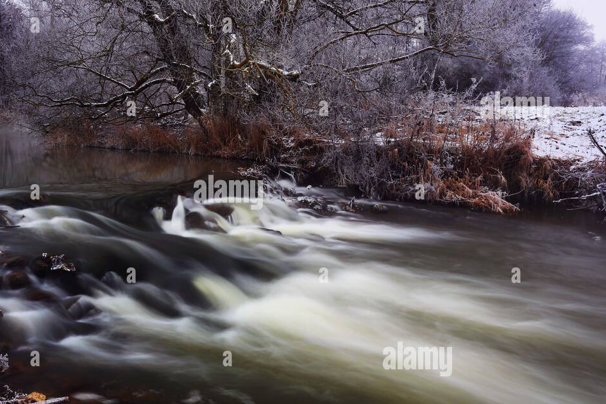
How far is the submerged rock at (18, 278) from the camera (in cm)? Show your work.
Edge pixels: (4, 280), (30, 280)
Physical size ≈ 26.4 cm
Size in the image = 30 - 4 = 26 px
Focal length ≈ 520 px
Distance = focal length * physical size / size in the image = 520 * 26.4 / 26 = 528.0 cm
